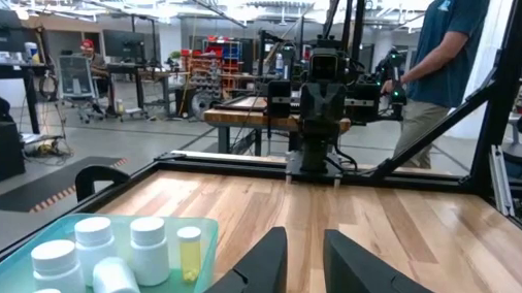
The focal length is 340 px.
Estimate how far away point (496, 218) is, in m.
0.619
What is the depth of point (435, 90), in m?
1.677
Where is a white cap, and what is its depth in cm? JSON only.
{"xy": [93, 231], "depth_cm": 35.6}
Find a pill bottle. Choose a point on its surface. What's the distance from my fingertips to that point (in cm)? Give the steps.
Where the fingertips would meet: at (309, 247), depth ≈ 11.0 cm
Pill bottle: at (150, 262), depth ≈ 37.0 cm
Ahead = object depth - fingertip depth = 37.0 - 11.0 = 26.0 cm
Right of the fingertips ≈ -15.2 cm
Down from the fingertips ≈ 6.2 cm
Total distance = sqrt(ahead^2 + right^2 + down^2) = sqrt(26.0^2 + (-15.2)^2 + 6.2^2) = 30.7 cm
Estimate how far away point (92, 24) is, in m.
4.959
